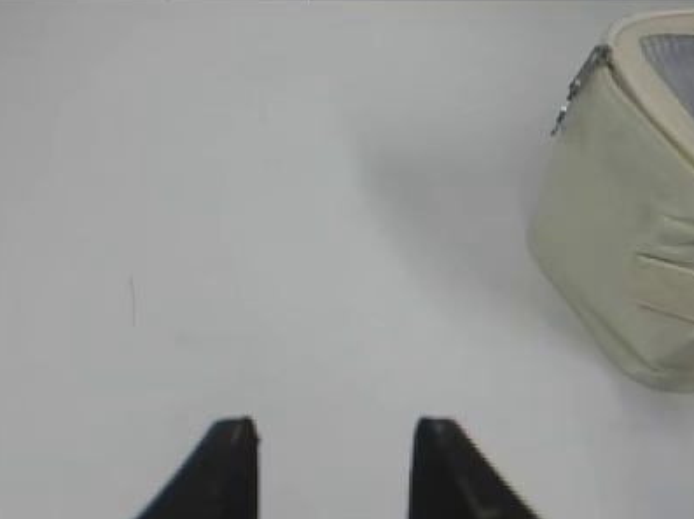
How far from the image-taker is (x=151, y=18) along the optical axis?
0.646 meters

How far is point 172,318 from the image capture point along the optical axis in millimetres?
445

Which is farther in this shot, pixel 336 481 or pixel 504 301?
pixel 504 301

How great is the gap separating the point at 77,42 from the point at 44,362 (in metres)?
0.288

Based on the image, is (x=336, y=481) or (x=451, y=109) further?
(x=451, y=109)

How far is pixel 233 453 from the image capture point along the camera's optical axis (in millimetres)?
103

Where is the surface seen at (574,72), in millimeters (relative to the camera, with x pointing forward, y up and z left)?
(646, 139, -169)

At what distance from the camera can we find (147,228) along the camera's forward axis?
48.9cm

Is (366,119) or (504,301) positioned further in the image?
(366,119)

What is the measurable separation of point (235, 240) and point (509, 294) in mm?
157

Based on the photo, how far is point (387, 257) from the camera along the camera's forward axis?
492 millimetres

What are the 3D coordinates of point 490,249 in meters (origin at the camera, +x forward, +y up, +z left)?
(0.505, 0.006, -0.083)

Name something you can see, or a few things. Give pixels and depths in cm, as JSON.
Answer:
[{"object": "pulls", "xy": [581, 77], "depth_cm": 43.3}]

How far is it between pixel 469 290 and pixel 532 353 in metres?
0.050

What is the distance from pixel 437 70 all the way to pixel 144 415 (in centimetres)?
35.1

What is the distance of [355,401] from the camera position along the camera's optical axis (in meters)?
0.420

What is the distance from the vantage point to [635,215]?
1.319ft

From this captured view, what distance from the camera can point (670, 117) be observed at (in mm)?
382
